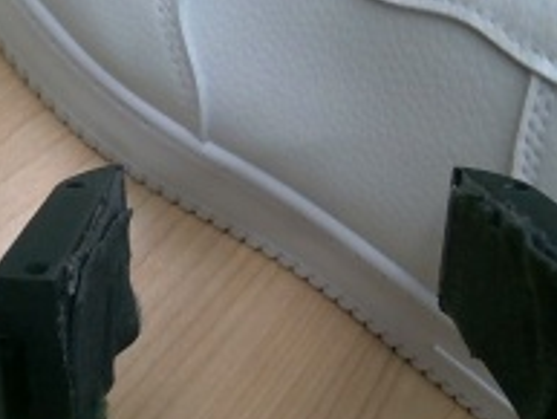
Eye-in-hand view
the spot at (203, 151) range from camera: 145 mm
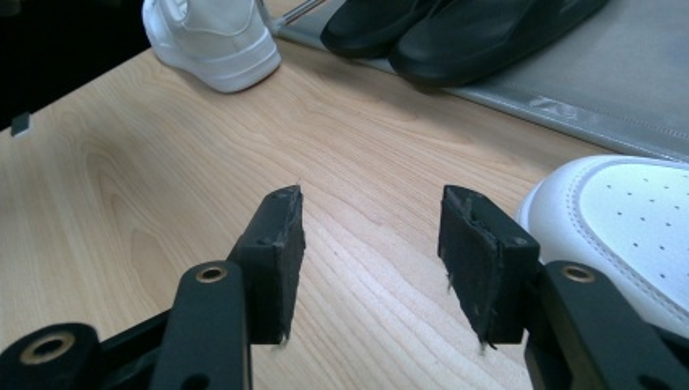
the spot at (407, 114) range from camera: 292 mm
